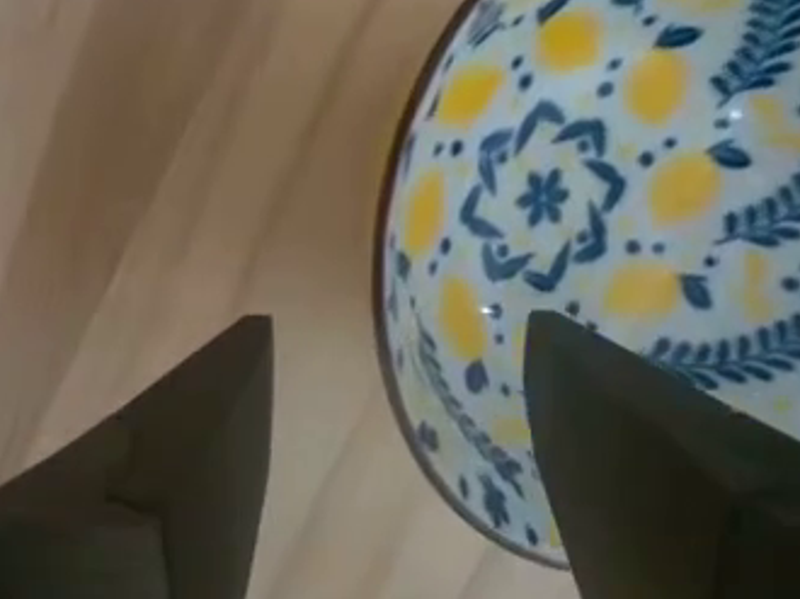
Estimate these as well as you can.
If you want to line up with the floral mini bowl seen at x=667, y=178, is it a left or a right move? right
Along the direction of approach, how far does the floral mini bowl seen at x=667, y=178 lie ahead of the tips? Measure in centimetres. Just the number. 7.0
